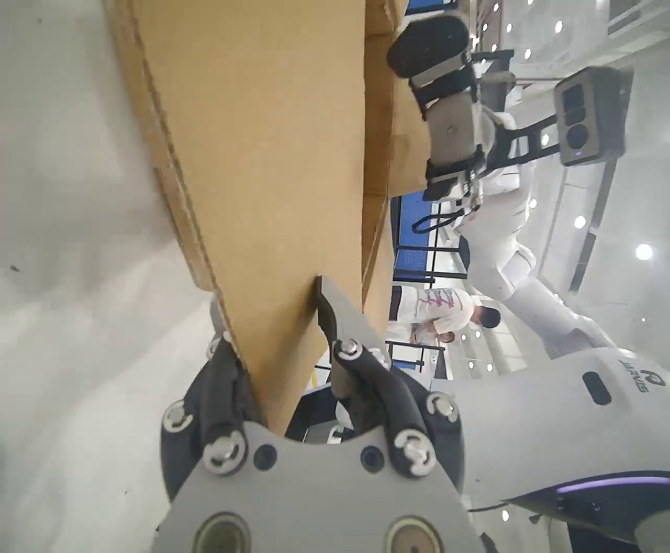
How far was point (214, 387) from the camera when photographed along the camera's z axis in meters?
0.073

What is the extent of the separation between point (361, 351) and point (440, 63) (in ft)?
0.740

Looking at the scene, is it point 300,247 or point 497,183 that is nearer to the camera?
point 300,247

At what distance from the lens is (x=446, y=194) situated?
18.9 centimetres

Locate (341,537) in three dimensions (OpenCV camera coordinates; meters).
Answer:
(0.004, 0.049, 0.044)

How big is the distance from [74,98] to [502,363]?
18.601 ft

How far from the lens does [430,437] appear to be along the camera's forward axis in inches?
2.52

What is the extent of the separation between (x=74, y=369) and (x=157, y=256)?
9.3 centimetres

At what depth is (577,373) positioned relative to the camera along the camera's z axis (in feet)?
1.306

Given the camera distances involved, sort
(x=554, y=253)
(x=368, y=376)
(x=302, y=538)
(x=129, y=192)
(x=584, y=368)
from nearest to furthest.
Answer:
(x=302, y=538) → (x=368, y=376) → (x=129, y=192) → (x=584, y=368) → (x=554, y=253)

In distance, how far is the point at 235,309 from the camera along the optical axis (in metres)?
0.082

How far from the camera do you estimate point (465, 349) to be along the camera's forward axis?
15.643 ft

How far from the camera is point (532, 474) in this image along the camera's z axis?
1.159 ft

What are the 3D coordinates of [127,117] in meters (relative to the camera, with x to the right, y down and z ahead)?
(-0.132, -0.112, 0.162)

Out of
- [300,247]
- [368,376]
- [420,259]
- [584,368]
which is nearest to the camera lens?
[368,376]

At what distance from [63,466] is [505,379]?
62.4cm

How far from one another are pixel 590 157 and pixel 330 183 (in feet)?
0.643

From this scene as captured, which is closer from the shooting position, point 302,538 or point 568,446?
point 302,538

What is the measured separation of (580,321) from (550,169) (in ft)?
18.894

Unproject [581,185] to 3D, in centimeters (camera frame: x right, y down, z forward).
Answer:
(454.1, -165.4, 402.0)

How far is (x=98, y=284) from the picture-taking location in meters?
0.154

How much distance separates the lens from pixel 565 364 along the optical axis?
428 mm

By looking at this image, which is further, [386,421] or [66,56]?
[66,56]
